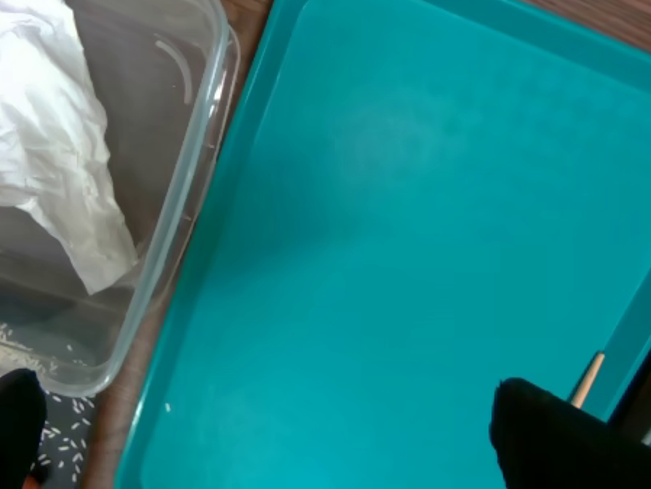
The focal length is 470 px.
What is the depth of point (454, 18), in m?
0.275
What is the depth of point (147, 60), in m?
0.276
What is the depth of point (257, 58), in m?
0.270
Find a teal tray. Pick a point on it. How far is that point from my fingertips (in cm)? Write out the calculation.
Where the fingertips would meet: at (264, 395), depth ≈ 9.5 cm
Teal tray: at (428, 228), depth ≈ 30.1 cm
Ahead = object depth − fingertip depth = 30.1 − 9.5 = 20.6 cm
Right of the fingertips ≈ 10.3 cm
Down from the fingertips ≈ -3.4 cm
Straight-line distance = √(ahead² + right² + down²) = √(20.6² + 10.3² + (-3.4)²) = 23.3 cm
